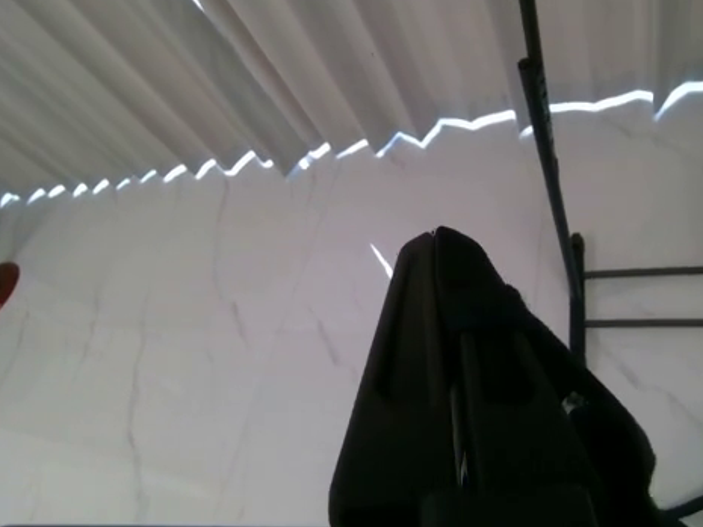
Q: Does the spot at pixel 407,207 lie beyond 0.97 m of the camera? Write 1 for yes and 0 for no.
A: 1
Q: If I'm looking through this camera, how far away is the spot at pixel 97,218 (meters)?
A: Approximately 2.423 m.
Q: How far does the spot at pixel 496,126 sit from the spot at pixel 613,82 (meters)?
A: Close to 0.385 m.
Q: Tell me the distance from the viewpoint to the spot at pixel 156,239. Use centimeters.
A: About 214.3 cm.
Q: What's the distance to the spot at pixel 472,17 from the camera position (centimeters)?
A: Depth: 142.6 cm.
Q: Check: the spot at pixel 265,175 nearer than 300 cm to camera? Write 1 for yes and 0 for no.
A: 1
